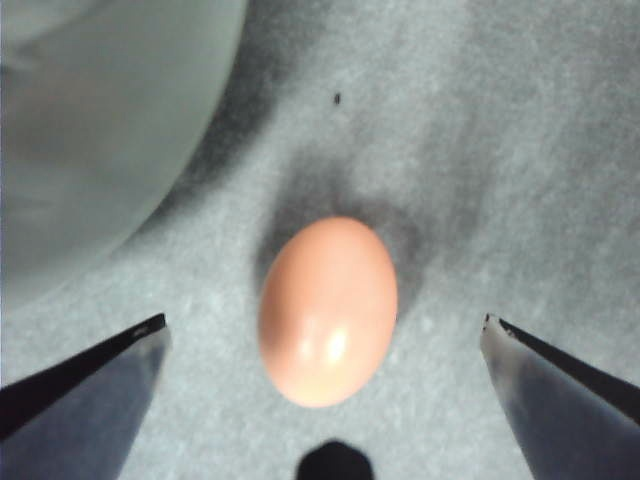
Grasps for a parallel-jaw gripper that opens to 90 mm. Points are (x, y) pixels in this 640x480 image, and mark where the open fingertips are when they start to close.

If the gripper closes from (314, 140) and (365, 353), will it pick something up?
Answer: No

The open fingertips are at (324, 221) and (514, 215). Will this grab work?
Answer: No

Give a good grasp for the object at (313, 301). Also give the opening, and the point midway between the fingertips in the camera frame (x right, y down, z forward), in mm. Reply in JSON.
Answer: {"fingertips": [[240, 300], [427, 299]], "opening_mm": 66, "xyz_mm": [1, 21, 157]}

